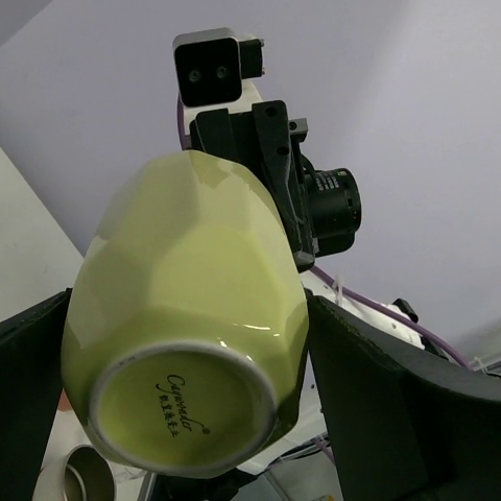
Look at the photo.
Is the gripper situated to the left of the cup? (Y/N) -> N
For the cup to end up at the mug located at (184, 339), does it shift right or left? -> Right
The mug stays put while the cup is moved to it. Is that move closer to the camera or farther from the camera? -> Closer
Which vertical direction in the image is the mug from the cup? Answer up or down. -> Up
